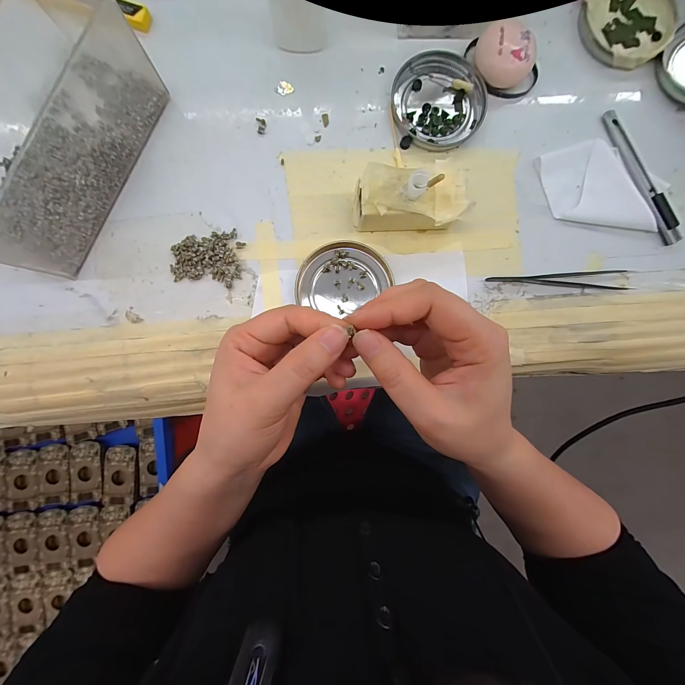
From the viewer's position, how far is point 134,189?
0.242 meters

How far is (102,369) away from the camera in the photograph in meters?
0.232

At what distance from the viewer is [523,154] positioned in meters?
0.255

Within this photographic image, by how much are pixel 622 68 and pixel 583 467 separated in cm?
164.3

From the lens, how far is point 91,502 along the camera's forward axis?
0.498 metres

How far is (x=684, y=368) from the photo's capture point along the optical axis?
265mm

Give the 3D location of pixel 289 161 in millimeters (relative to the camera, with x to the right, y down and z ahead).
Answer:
(-45, -153, 248)

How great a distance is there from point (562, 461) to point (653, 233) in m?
1.574

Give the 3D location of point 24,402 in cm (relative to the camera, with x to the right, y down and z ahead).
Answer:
(-25.1, 4.8, 23.2)

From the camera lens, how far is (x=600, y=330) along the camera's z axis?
0.249 meters

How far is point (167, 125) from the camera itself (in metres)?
0.245

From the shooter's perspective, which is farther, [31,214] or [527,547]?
[527,547]

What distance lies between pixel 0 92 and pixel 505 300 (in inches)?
16.41

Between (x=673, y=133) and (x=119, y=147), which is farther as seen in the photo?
(x=673, y=133)

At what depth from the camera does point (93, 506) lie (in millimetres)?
499

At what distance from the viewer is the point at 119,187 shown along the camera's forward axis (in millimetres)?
238

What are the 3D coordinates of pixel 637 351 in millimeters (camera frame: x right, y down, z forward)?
(251, 8, 249)

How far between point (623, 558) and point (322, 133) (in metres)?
0.431

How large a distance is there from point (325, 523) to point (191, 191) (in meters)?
0.286

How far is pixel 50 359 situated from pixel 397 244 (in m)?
0.292

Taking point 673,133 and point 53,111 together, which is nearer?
point 53,111
